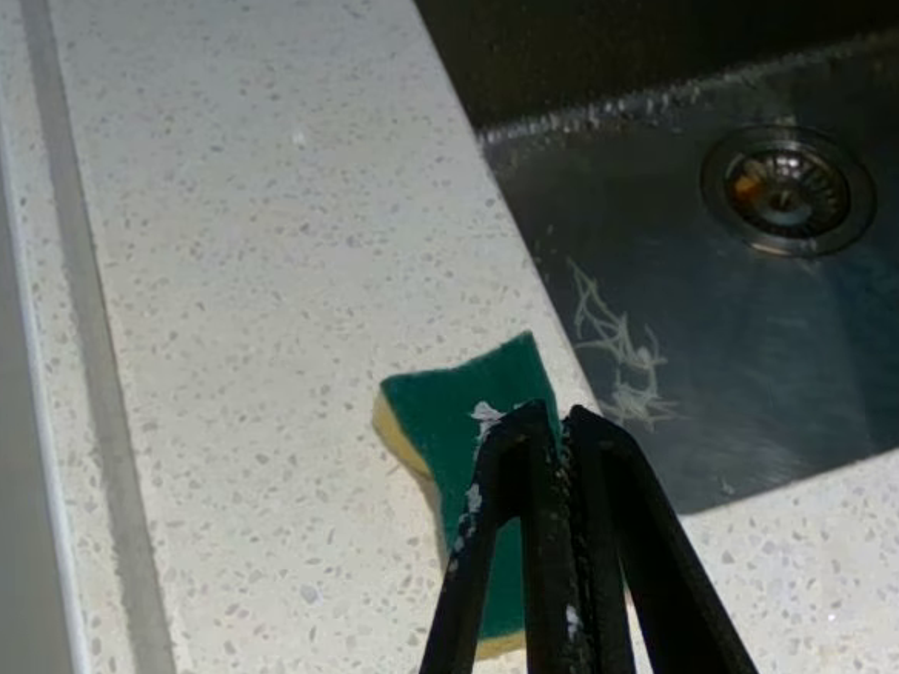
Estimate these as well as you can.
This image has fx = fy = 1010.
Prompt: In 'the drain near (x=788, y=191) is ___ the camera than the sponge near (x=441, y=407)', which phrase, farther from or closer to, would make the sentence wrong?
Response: closer to

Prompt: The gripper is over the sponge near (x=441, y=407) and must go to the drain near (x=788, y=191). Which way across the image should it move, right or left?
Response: right

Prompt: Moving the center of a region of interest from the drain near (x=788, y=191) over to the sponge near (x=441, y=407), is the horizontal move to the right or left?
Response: left

